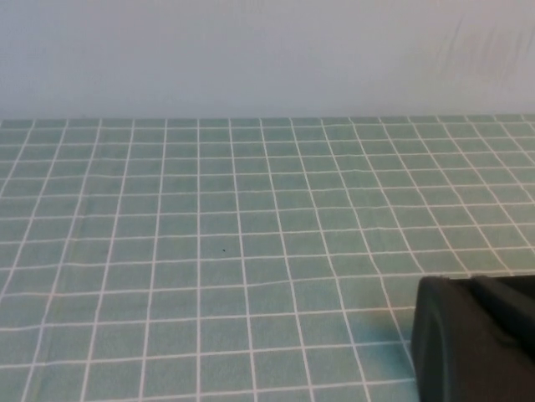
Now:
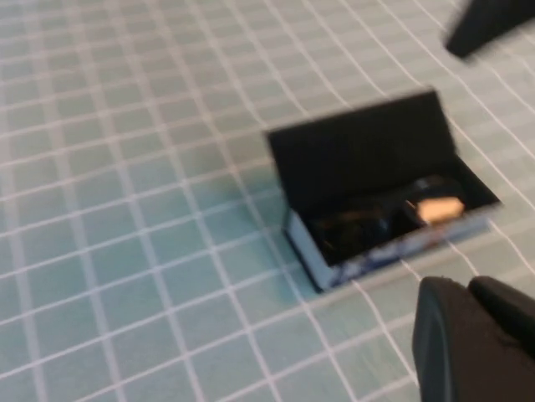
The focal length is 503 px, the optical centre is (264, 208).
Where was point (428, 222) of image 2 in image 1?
out of view
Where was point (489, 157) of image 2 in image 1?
out of view
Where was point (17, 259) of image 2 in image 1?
[197, 346]
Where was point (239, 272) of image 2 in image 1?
out of view
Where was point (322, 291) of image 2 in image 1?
out of view
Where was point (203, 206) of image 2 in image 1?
[361, 341]
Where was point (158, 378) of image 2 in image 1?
out of view
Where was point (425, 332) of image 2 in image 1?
on the gripper
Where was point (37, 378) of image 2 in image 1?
out of view
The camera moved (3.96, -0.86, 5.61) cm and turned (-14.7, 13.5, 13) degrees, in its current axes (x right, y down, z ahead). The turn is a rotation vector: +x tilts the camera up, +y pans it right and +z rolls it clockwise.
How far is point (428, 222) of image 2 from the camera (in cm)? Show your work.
Same point in image 1: out of view, so can't triangulate
Depth ≈ 39.7 cm
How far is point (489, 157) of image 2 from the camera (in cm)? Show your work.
Same point in image 1: out of view, so can't triangulate
Depth ≈ 47.1 cm
